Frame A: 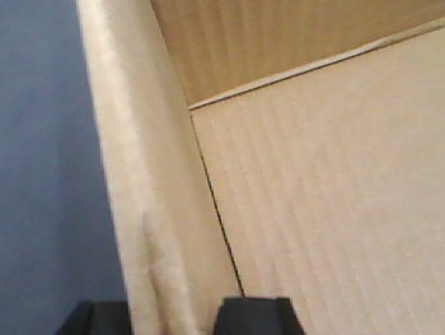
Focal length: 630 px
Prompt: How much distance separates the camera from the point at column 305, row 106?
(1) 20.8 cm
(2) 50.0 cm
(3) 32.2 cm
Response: (3)

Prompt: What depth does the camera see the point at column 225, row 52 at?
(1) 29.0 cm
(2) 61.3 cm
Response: (1)

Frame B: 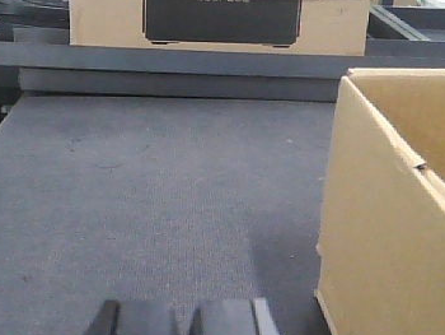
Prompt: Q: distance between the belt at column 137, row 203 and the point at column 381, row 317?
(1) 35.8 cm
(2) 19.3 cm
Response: (1)

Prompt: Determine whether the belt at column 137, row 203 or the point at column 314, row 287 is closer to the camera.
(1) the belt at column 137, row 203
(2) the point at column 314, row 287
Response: (2)

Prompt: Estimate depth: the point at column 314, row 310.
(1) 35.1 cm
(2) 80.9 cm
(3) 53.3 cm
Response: (3)

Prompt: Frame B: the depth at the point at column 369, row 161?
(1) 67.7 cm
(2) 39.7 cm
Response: (2)

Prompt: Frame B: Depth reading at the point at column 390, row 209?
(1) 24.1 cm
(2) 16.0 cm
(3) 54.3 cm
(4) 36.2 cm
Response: (4)

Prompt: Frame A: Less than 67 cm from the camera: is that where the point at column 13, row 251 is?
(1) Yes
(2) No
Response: (1)

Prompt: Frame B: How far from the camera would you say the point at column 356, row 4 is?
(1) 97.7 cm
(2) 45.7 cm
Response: (1)

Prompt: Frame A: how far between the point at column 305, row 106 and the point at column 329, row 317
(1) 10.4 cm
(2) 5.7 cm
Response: (1)

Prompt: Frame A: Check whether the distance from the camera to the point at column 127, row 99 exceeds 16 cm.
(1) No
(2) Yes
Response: (1)

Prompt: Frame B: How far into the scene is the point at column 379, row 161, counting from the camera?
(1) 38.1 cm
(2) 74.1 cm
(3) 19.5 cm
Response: (1)

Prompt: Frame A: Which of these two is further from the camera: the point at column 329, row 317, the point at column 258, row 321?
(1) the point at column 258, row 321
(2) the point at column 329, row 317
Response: (2)

